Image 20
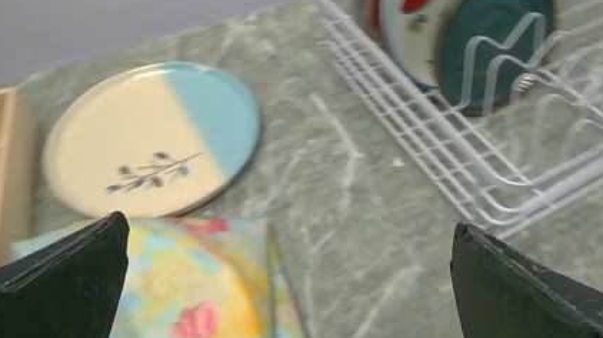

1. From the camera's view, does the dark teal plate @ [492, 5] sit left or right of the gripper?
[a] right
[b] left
a
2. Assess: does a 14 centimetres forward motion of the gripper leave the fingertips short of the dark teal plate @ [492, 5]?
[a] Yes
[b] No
a
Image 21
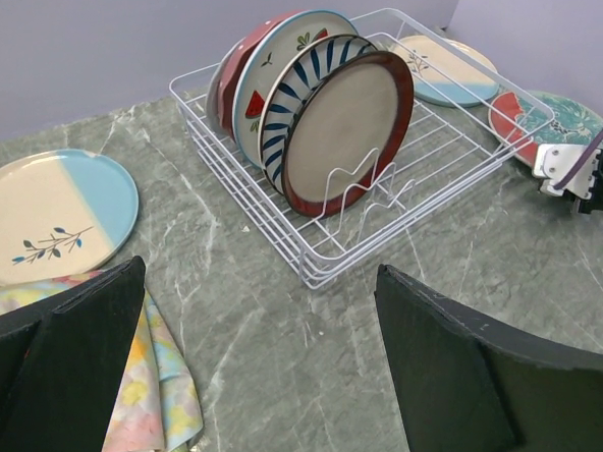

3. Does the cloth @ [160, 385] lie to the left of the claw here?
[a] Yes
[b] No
a
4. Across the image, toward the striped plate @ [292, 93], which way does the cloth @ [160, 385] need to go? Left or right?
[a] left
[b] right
b
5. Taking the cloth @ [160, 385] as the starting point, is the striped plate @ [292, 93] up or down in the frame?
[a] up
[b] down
a
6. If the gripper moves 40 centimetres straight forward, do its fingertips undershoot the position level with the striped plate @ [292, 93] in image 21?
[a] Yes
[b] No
b
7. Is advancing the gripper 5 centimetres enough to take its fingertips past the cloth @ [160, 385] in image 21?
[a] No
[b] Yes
b
